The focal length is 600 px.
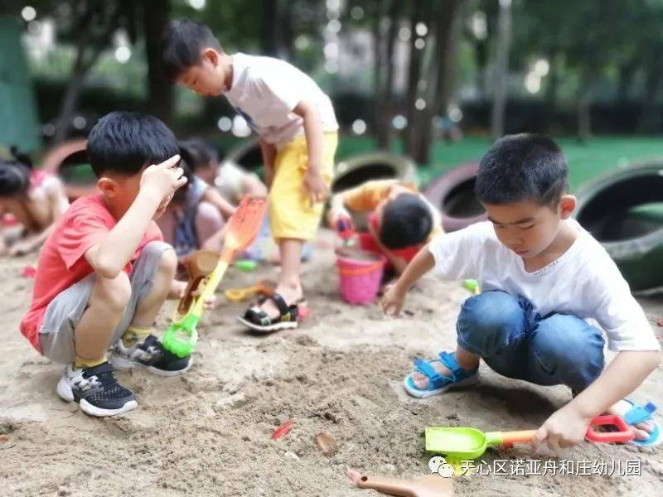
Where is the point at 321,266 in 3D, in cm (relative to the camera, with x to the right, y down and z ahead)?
(-5, 10, 340)

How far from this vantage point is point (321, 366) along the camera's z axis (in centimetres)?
203

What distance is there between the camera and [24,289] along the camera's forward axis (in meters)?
2.89

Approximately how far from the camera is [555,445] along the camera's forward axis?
1.38 m

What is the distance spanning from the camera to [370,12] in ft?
39.5

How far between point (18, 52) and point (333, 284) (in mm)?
7708

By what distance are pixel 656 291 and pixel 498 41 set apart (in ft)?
40.7

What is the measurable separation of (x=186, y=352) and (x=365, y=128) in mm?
14728

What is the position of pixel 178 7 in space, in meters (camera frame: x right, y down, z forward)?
(-3.48, -5.48, 13.73)

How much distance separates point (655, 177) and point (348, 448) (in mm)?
2360

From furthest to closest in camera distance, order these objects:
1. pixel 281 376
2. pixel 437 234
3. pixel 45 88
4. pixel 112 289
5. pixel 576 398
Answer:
1. pixel 45 88
2. pixel 437 234
3. pixel 281 376
4. pixel 112 289
5. pixel 576 398

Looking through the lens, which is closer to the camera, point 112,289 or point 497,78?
point 112,289

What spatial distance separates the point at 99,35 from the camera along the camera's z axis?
9.17 m

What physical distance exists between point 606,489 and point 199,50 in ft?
6.38

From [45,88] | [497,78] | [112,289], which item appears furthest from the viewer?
[45,88]

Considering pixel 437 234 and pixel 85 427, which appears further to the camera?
pixel 437 234

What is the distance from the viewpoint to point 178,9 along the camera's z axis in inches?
540

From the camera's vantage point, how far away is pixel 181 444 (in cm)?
158

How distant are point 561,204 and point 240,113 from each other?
1571 millimetres

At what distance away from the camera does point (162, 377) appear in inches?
77.0

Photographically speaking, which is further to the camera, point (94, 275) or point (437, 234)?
point (437, 234)

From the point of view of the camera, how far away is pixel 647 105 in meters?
15.2

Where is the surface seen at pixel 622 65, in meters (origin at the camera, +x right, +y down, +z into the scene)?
(7.29, -4.59, 15.09)
